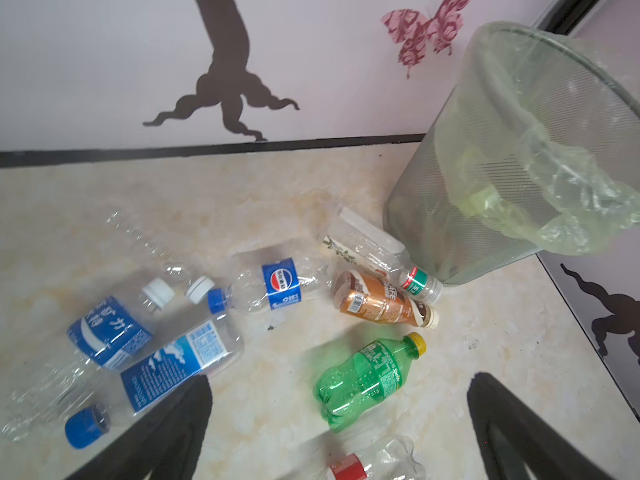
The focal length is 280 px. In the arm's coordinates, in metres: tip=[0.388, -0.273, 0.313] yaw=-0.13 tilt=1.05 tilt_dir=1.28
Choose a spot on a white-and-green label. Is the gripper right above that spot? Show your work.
White-and-green label: at (375, 351)
Going straight down, the gripper lands at: (272, 413)
Gap right in the image ≈ 0.118 m
Gap up in the image ≈ 0.061 m
Image right, in the arm's axes = (cos(yaw), sin(yaw)) = (cos(-0.13), sin(-0.13)) = (0.992, -0.130)
Image up, in the arm's axes = (-sin(yaw), cos(yaw)) = (0.130, 0.992)
Move = gap right × image right + gap up × image up = 0.118 × (0.992, -0.130) + 0.061 × (0.130, 0.992) = (0.125, 0.045) m
Goal = tip + move = (0.388, -0.273) + (0.125, 0.045) = (0.513, -0.228) m
Length of the move = √(0.125² + 0.045²) = 0.133 m
Lined up (within 0.02 m)? 0.133 ≥ 0.02, so no
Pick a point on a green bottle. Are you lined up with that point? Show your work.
Green bottle: at (359, 383)
Going straight down, the gripper lands at: (272, 413)
Gap right in the image ≈ 0.093 m
Gap up in the image ≈ 0.026 m
Image right, in the arm's axes = (cos(yaw), sin(yaw)) = (cos(-0.13), sin(-0.13)) = (0.992, -0.130)
Image up, in the arm's axes = (-sin(yaw), cos(yaw)) = (0.130, 0.992)
Move = gap right × image right + gap up × image up = 0.093 × (0.992, -0.130) + 0.026 × (0.130, 0.992) = (0.096, 0.014) m
Goal = tip + move = (0.388, -0.273) + (0.096, 0.014) = (0.484, -0.259) m
Length of the move = √(0.096² + 0.014²) = 0.097 m
Lined up (within 0.02 m)? 0.097 ≥ 0.02, so no
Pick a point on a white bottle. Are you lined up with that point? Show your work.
White bottle: at (359, 241)
Going straight down, the gripper lands at: (272, 413)
Gap right in the image ≈ 0.102 m
Gap up in the image ≈ 0.208 m
Image right, in the arm's axes = (cos(yaw), sin(yaw)) = (cos(-0.13), sin(-0.13)) = (0.992, -0.130)
Image up, in the arm's axes = (-sin(yaw), cos(yaw)) = (0.130, 0.992)
Move = gap right × image right + gap up × image up = 0.102 × (0.992, -0.130) + 0.208 × (0.130, 0.992) = (0.128, 0.193) m
Goal = tip + move = (0.388, -0.273) + (0.128, 0.193) = (0.516, -0.080) m
Length of the move = √(0.128² + 0.193²) = 0.232 m
Lined up (within 0.02 m)? 0.232 ≥ 0.02, so no
